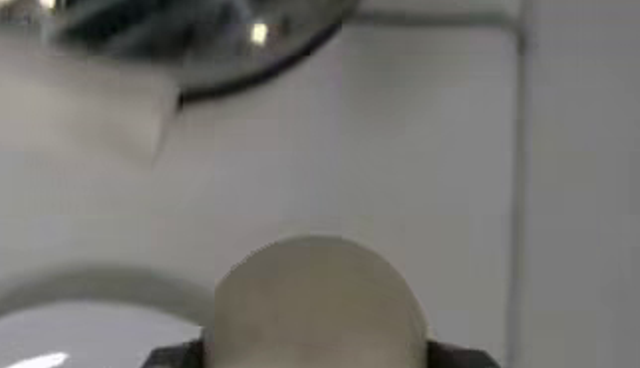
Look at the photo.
Input: For this image, is point (619, 10) less than 1200 mm away from the camera?
Output: yes
Input: Less than 300 mm between the lens and point (611, 351)?
Output: no
Input: How far does the camera sit from point (438, 184) in mm? No need to be exact.
Output: around 490 mm
Input: Please give distance of point (619, 10) from point (438, 184). Answer in mm. No need to be exact.
Output: around 187 mm
